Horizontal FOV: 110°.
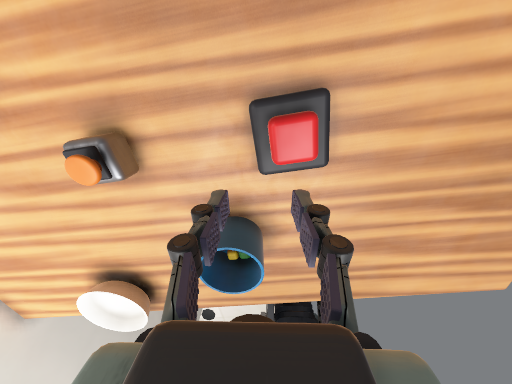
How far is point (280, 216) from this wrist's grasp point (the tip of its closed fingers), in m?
0.181

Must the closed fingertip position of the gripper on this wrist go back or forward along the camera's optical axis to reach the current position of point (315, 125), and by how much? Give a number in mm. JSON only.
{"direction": "forward", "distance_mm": 60}

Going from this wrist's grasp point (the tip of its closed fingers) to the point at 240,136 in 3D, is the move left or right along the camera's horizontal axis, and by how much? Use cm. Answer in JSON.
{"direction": "left", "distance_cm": 2.5}

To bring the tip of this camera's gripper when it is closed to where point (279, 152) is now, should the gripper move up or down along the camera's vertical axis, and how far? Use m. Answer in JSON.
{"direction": "up", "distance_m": 0.062}

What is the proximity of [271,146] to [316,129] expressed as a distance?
0.054 meters

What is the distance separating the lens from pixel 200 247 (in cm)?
10.9

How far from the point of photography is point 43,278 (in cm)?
41.5

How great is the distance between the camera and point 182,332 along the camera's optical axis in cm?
2.6

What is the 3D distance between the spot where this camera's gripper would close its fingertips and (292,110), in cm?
14.3

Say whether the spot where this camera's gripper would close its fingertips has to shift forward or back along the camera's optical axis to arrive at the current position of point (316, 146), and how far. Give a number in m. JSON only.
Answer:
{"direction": "forward", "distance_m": 0.072}

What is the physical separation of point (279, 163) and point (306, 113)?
2.46 inches

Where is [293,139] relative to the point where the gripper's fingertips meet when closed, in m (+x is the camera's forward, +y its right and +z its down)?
(0.067, 0.040, -0.076)

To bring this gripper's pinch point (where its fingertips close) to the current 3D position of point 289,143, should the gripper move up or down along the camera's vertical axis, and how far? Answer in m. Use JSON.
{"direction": "up", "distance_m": 0.072}

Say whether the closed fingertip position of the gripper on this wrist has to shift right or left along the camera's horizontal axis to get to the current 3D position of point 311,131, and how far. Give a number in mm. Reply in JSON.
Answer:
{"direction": "right", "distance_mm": 59}

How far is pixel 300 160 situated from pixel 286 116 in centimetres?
5.3

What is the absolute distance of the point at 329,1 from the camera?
0.188m

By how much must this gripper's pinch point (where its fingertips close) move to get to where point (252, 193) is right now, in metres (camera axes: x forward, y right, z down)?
(0.155, -0.009, -0.013)

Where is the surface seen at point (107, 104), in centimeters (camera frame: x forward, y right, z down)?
(24.0, -19.9, -11.7)

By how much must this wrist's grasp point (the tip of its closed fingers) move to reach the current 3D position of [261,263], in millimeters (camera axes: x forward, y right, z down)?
(117, 5, 87)

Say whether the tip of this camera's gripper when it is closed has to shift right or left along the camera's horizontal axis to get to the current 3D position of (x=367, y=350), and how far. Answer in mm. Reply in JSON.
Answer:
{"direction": "right", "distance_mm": 23}
